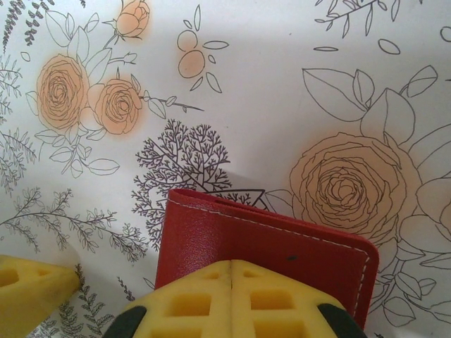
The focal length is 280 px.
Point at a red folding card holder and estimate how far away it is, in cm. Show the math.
Pixel: (208, 229)
Edges: (162, 236), (374, 277)
Span in pixels = sqrt((374 - 162)^2 + (277 - 236)^2) = 216 px
Actual span ≈ 7.3 cm
Depth = focal length * actual span / span in pixels = 280 * 7.3 / 216 = 9.5 cm
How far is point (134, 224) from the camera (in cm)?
12.9
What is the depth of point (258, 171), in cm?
10.5
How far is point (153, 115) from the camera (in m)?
0.122
